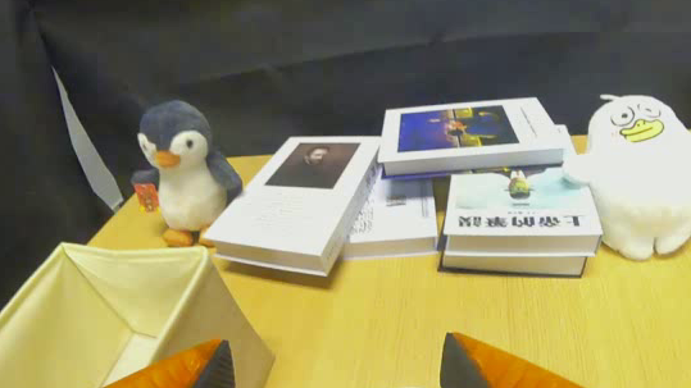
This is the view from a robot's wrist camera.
[request] Using depth, how far is the open cream fabric storage box at (85, 331) from the white plush duck at (644, 177)? Reply in plain English.
[reply] My estimate is 64 cm.
[request] Using depth, how far is the round-edged wooden table at (657, 331) from the plush penguin at (185, 172)? Reply in plain English.
[reply] My estimate is 62 cm.
[request] Using depth, how far is the point at (383, 205) from the point at (399, 327)? Reply in plain English.
[reply] My estimate is 20 cm.
